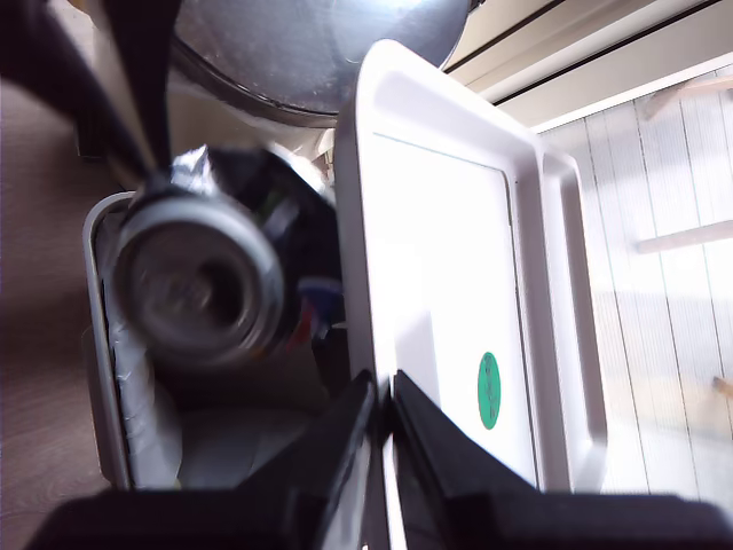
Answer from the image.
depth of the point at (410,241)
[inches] 7.9 in
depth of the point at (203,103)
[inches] 15.1 in
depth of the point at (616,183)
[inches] 24.9 in
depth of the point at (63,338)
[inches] 33.7 in
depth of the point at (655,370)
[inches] 26.0 in
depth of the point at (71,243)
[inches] 34.2 in
